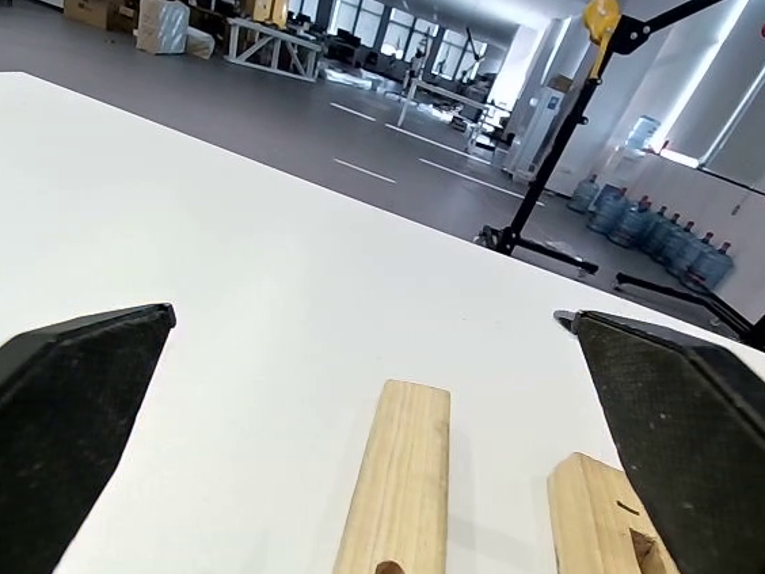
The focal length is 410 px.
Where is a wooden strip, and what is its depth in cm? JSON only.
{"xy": [394, 539], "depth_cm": 14.2}
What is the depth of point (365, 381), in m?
0.238
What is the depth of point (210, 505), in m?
0.157
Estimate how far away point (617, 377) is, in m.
0.081
